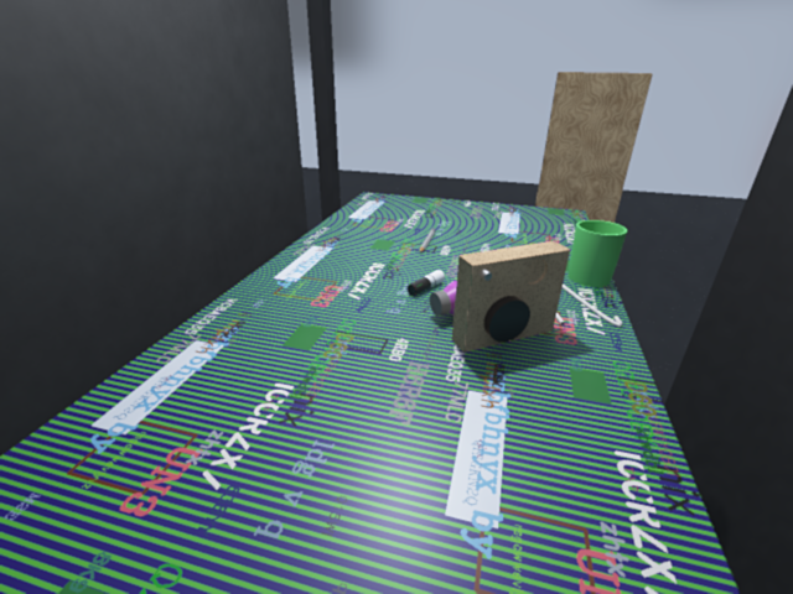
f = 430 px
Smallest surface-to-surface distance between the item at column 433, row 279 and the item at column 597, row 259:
19.4 centimetres
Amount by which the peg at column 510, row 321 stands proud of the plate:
1.2 centimetres
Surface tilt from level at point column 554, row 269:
90°
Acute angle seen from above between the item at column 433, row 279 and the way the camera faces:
42°
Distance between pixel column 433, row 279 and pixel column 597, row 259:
23.6 centimetres
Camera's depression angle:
28°
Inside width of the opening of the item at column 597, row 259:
6.1 centimetres
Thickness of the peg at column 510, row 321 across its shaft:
5.3 centimetres
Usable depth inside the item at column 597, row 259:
7.7 centimetres
